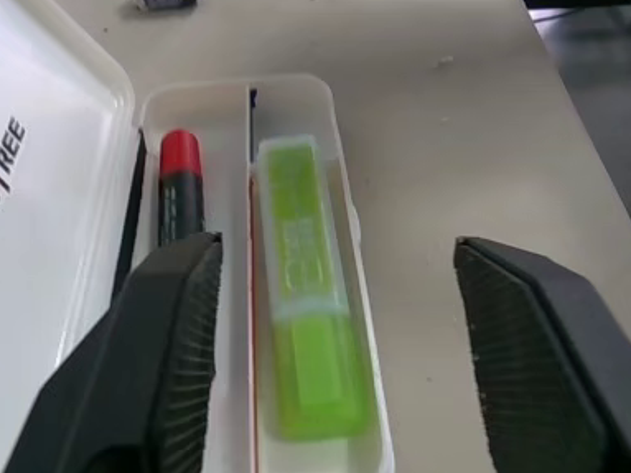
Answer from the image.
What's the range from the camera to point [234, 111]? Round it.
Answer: about 0.30m
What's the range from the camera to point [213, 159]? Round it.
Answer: about 0.27m
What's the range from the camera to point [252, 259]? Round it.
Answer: about 0.23m
